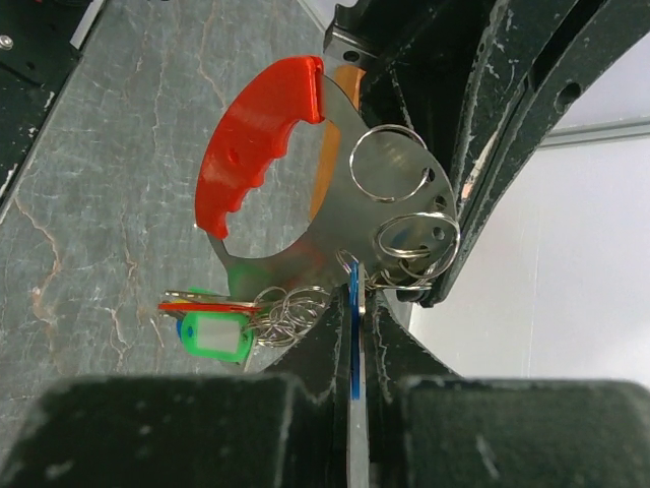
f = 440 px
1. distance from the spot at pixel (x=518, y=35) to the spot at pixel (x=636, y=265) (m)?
It's about 0.78 meters.
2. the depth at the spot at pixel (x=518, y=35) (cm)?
The spot at pixel (x=518, y=35) sits about 11 centimeters away.
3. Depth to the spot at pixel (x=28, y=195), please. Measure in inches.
Approximately 15 inches.
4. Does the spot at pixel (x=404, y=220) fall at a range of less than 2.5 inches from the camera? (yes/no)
no
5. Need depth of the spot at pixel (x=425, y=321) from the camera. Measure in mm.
Somewhere near 901 millimeters.
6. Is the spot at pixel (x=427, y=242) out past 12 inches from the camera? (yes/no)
no
